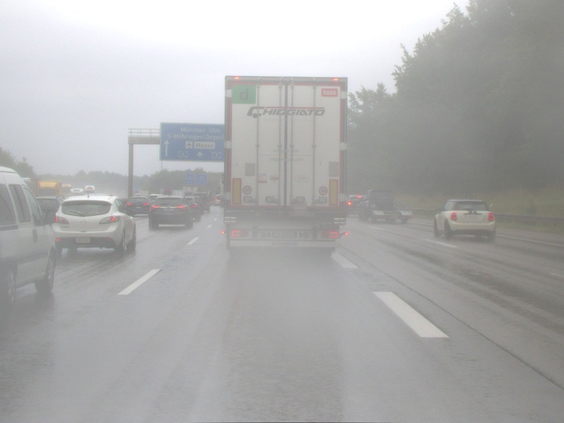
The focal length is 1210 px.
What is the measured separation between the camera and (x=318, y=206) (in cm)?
2546

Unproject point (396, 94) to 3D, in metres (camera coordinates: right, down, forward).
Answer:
(2.39, -2.43, 25.32)

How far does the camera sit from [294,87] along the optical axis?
25.3 m

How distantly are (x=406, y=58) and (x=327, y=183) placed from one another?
307 cm

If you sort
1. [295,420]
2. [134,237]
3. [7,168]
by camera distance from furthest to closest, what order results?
[134,237] > [295,420] > [7,168]

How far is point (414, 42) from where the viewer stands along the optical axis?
2496 centimetres

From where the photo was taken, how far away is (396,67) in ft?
82.7

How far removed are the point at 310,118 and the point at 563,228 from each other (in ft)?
109

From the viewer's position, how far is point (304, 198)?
25.4 meters

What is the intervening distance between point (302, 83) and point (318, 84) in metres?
0.38

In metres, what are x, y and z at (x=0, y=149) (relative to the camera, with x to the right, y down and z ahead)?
(-3.42, -0.74, 14.71)

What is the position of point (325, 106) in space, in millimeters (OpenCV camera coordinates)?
(912, -2176, 25310)

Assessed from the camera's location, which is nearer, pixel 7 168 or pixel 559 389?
pixel 559 389

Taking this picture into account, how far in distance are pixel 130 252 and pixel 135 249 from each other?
13.3 inches

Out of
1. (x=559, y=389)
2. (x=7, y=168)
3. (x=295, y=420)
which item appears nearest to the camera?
(x=559, y=389)

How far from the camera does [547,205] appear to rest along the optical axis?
211 feet

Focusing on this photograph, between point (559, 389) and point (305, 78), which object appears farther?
point (305, 78)

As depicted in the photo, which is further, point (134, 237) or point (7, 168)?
point (134, 237)

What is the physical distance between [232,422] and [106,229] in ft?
19.4

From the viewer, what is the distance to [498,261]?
40.4m

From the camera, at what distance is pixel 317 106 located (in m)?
25.4

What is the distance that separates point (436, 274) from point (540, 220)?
4074 centimetres

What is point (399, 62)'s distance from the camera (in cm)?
2508
